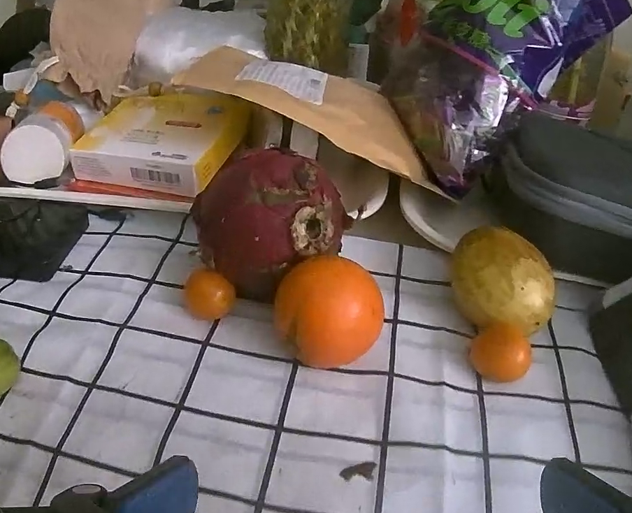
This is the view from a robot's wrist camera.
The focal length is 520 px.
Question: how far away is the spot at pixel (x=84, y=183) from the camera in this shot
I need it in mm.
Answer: 358 mm.

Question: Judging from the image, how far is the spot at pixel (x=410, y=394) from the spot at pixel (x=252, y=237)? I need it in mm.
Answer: 105 mm.

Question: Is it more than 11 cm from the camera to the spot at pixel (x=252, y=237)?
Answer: Yep.

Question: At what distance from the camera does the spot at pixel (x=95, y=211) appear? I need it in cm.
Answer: 34.3 cm.

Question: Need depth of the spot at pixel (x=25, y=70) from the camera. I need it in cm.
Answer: 51.5 cm.

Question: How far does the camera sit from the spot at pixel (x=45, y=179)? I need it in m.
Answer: 0.349 m.

